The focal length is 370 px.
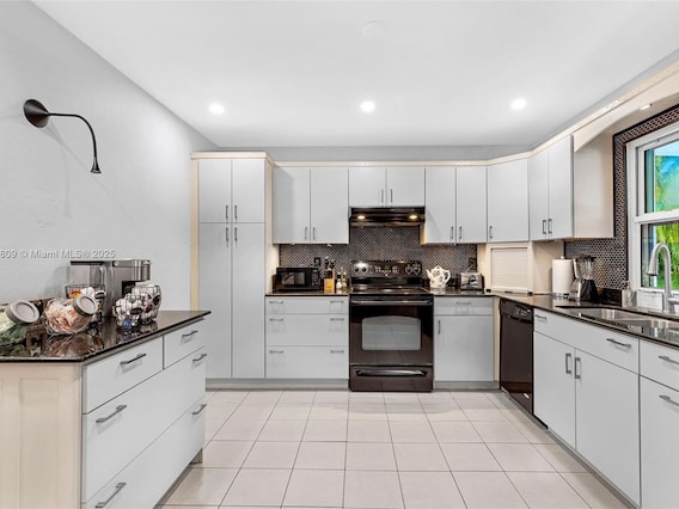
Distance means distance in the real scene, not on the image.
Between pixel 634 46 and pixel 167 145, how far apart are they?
335 cm

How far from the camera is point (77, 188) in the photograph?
7.05 ft

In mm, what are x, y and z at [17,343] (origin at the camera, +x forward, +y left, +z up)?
(1451, 1239, -343)

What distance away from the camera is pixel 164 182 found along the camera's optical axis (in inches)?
123

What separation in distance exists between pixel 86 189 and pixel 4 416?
1377 mm

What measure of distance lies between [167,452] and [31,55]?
81.0 inches

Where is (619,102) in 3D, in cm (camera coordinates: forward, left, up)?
(250, -190, 103)

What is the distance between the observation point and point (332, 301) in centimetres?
362

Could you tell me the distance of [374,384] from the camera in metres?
3.54

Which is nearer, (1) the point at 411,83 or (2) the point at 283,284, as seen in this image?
(1) the point at 411,83

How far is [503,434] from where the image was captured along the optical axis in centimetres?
266

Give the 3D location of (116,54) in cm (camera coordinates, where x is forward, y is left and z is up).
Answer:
(231, 137, 123)

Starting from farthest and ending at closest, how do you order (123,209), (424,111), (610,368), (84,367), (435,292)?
(435,292) → (424,111) → (123,209) → (610,368) → (84,367)

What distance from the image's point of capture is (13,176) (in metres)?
1.75

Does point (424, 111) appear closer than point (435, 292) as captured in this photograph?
Yes

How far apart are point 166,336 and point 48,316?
1.57 ft

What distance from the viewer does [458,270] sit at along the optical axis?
13.6ft

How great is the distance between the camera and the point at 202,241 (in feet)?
11.9

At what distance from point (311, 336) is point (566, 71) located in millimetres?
2921

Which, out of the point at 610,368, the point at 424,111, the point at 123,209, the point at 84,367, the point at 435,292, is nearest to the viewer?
the point at 84,367

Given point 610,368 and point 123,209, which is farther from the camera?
point 123,209

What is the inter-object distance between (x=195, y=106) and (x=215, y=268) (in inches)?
57.0

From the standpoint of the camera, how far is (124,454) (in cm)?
150
